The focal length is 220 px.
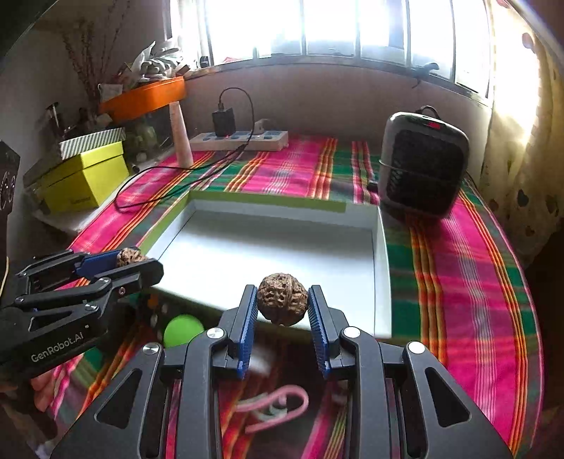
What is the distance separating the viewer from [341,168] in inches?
14.37

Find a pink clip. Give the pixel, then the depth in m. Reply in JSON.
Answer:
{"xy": [281, 399], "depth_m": 0.113}

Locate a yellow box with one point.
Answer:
(85, 176)

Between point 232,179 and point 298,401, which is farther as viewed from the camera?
point 232,179

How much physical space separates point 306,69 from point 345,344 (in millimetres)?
592

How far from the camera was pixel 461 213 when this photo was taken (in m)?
0.261

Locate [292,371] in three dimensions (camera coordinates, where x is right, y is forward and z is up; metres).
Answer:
(0.009, 0.140, -0.100)

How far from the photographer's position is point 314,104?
488 mm

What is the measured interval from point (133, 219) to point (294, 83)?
0.493 metres

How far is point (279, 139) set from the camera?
42.4 cm

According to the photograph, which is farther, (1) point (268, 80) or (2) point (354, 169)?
(1) point (268, 80)

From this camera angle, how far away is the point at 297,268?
209 mm

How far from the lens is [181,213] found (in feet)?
0.849

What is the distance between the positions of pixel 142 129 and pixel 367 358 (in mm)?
661

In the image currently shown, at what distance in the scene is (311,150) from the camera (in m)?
0.432

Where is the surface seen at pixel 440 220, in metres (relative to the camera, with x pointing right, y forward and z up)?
(0.230, 0.250, 0.024)

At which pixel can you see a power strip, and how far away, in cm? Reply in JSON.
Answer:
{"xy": [240, 139], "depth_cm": 44.6}

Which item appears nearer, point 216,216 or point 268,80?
point 216,216

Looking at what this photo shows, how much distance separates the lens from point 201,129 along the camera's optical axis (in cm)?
60.2

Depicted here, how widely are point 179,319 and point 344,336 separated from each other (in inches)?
4.89

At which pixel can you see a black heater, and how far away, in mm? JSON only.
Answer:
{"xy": [423, 166], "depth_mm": 208}
